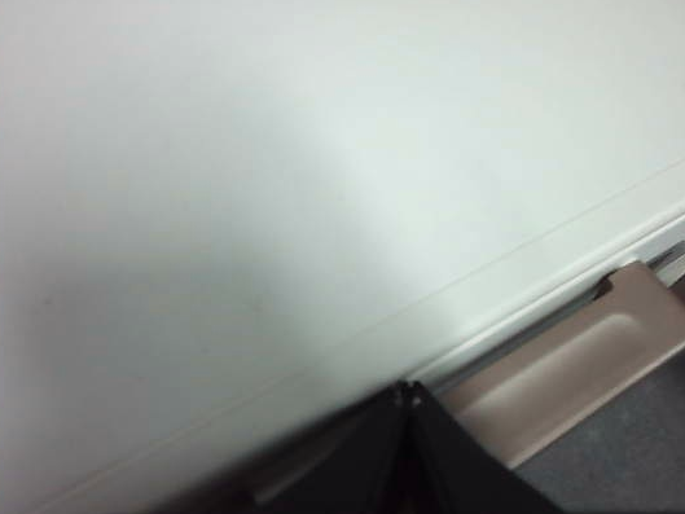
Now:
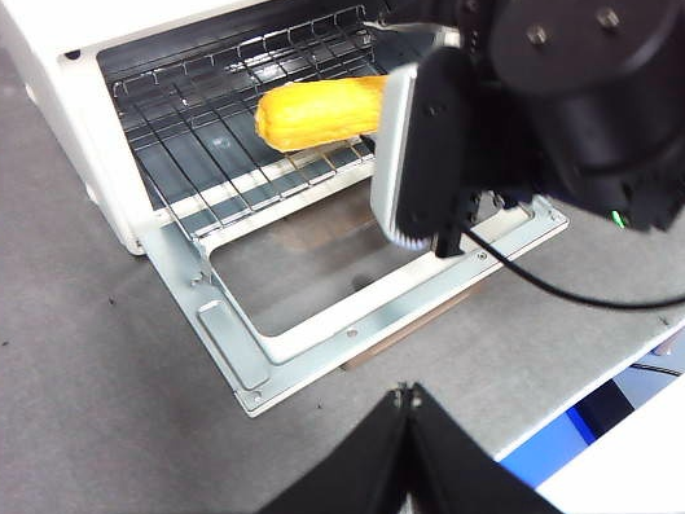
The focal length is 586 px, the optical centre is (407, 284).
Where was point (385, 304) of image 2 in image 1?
out of view
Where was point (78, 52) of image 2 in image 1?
out of view
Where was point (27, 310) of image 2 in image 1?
out of view
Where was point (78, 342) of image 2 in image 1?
out of view
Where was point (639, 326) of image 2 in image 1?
out of view
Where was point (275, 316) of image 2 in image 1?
out of view
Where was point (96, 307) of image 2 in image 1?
out of view
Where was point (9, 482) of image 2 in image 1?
out of view
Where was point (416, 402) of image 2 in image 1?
on the gripper
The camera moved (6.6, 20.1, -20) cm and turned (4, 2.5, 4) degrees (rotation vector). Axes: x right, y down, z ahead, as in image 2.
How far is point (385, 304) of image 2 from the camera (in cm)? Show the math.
Same point in image 1: out of view, so can't triangulate
Depth ≈ 41.5 cm
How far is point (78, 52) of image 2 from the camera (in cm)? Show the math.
Same point in image 1: out of view, so can't triangulate
Depth ≈ 29.2 cm
